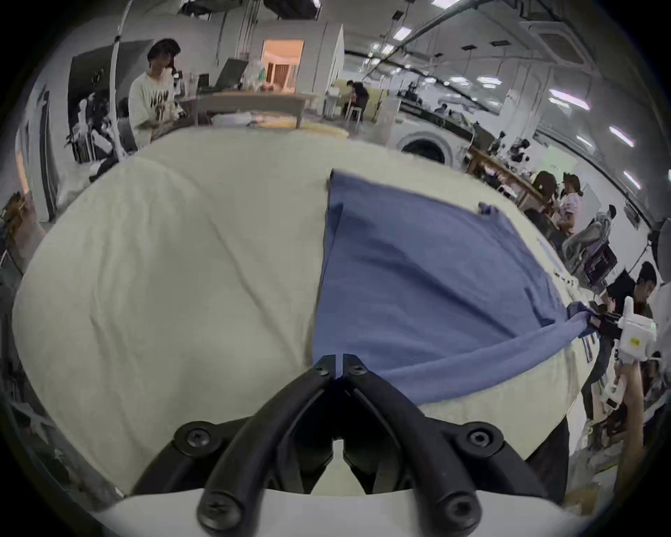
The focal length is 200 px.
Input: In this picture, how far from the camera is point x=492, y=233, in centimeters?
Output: Approximately 39.9 centimeters
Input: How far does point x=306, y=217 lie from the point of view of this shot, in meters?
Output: Approximately 0.289 meters
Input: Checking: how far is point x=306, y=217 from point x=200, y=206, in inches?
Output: Approximately 6.8 inches
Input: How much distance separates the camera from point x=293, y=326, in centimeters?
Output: Approximately 18.0 centimeters
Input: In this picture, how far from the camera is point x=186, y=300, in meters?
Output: Approximately 0.168 meters
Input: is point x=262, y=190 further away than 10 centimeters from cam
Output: Yes
